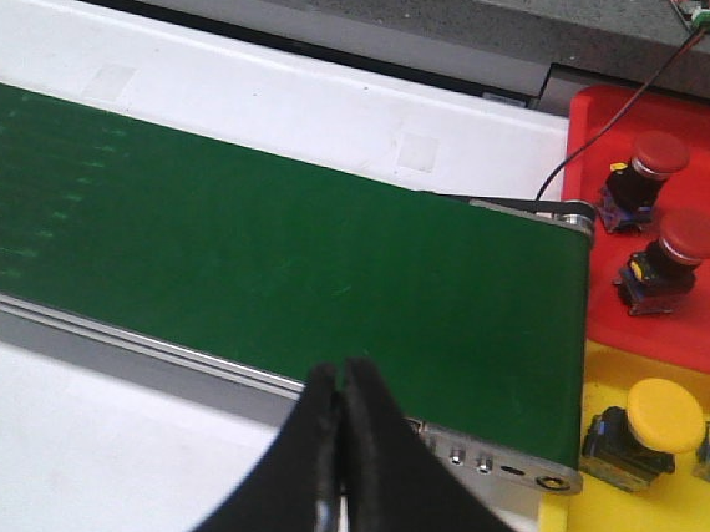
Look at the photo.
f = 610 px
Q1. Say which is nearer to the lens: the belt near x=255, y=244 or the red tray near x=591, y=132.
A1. belt

